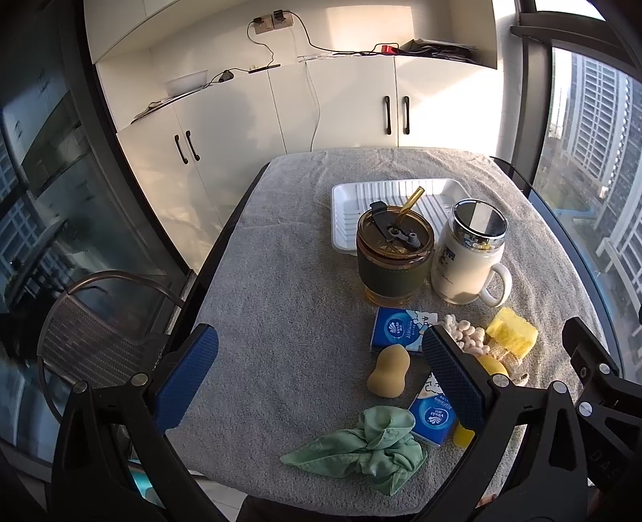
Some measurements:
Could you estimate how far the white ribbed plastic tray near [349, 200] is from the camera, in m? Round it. Close to 0.49 meters.
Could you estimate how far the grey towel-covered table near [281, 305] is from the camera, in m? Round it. Close to 0.34 meters.
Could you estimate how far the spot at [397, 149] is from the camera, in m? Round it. Close to 0.65 meters.
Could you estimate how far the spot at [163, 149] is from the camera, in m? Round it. Close to 0.79 meters.
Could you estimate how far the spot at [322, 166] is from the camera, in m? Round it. Close to 0.63 meters.
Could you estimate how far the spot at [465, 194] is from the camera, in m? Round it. Close to 0.42 meters.
